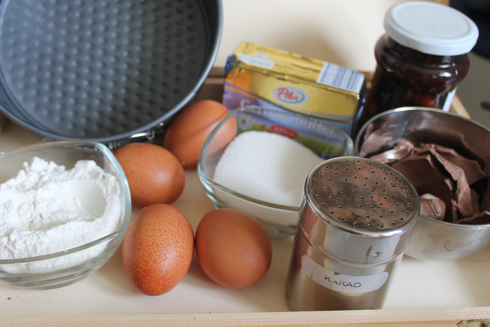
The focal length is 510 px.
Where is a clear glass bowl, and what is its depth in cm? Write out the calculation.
Location: (274, 123)
Endpoints: (212, 201), (326, 123)
Size in the image = √((326 − 212)² + (201 − 123)²) = 138 px
Physical size ≈ 10.5 cm
Distance = focal length × physical size / size in the image = 510 × 10.5 / 138 = 38.8 cm
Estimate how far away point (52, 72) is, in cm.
37.6
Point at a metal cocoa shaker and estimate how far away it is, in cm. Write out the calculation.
Location: (350, 235)
Endpoints: (319, 310), (379, 162)
Size in the image = √((379 − 319)² + (310 − 162)²) = 160 px
Physical size ≈ 8.2 cm
Distance = focal length × physical size / size in the image = 510 × 8.2 / 160 = 26.1 cm
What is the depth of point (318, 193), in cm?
26.3
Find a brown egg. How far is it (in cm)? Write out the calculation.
Location: (158, 248)
Endpoints: (149, 294), (165, 204)
Size in the image = √((165 − 149)² + (294 − 204)²) = 91 px
Physical size ≈ 5.3 cm
Distance = focal length × physical size / size in the image = 510 × 5.3 / 91 = 29.7 cm
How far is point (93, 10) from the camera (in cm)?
38.8
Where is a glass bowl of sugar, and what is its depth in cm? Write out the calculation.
Location: (266, 163)
Endpoints: (205, 188), (344, 132)
Size in the image = √((344 − 205)² + (188 − 132)²) = 150 px
Physical size ≈ 11.3 cm
Distance = focal length × physical size / size in the image = 510 × 11.3 / 150 = 38.4 cm
